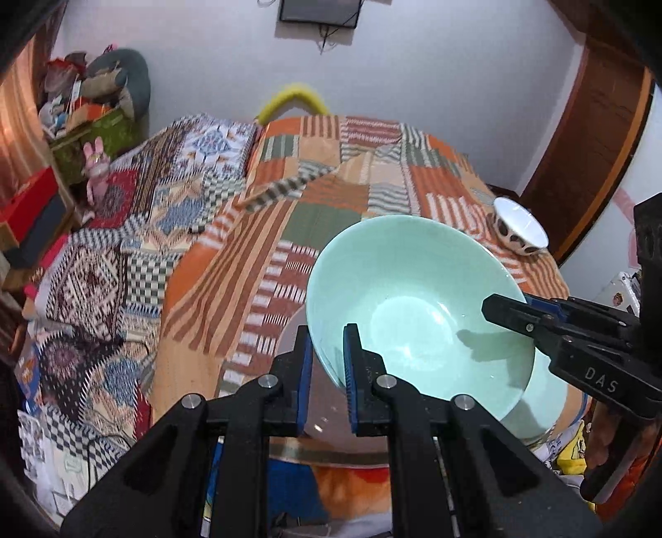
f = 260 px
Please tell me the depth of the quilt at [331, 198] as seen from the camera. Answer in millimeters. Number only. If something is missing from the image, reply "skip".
431
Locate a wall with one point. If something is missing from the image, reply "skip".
[314, 68]
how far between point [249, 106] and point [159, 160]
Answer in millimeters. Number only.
880
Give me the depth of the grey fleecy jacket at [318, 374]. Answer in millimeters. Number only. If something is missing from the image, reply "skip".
skip
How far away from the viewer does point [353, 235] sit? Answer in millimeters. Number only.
156
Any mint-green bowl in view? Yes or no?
Yes
